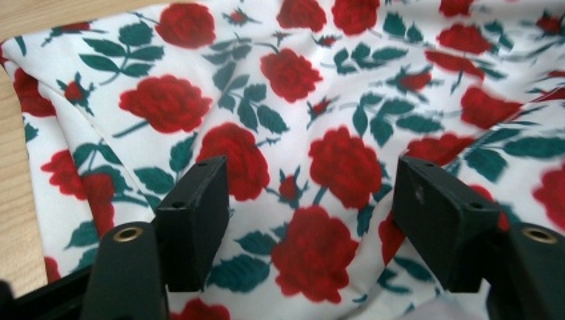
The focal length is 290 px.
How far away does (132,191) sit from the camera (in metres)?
0.124

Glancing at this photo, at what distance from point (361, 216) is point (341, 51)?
0.350ft

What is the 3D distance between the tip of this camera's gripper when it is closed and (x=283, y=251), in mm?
31

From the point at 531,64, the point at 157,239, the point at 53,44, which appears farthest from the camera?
the point at 531,64

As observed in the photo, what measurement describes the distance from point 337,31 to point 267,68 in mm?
58

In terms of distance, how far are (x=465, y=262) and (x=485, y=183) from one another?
7.1cm

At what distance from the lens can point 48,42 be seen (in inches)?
5.36

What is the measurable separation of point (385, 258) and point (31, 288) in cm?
12.6

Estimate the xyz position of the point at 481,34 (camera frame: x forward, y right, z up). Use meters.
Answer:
(0.186, 0.129, 0.082)

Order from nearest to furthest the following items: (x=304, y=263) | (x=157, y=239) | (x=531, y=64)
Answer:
1. (x=157, y=239)
2. (x=304, y=263)
3. (x=531, y=64)

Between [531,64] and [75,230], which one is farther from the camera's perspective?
[531,64]

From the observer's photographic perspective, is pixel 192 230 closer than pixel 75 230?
Yes

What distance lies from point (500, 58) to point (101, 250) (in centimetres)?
22.3

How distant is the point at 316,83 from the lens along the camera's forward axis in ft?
0.534

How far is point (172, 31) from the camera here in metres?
0.164

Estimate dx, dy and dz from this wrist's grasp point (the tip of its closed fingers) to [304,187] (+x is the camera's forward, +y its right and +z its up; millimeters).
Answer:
(17, 0, -5)

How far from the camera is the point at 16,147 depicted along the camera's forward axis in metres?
0.137

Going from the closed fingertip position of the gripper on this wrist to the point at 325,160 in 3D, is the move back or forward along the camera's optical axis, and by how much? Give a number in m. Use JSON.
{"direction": "forward", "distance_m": 0.021}

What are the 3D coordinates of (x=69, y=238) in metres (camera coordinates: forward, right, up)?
(0.113, -0.084, -0.031)

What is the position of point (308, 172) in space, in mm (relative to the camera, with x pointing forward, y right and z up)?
(133, 12, -5)

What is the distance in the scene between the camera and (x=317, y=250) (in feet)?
0.383

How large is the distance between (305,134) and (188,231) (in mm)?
87

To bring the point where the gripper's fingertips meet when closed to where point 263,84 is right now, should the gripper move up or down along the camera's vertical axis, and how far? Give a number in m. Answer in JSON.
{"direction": "up", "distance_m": 0.049}

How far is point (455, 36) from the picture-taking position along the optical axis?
0.185 meters

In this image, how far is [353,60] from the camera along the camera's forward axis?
0.569 feet

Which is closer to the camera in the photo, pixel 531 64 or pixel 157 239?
pixel 157 239

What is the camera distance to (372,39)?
183 millimetres
